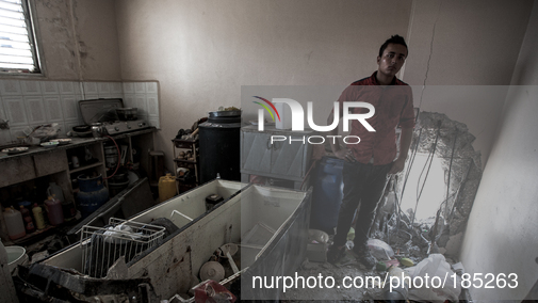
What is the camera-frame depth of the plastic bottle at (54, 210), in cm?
324.4
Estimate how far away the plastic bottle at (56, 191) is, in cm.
339.8
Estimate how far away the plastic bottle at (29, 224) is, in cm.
310.5
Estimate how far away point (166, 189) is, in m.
4.000
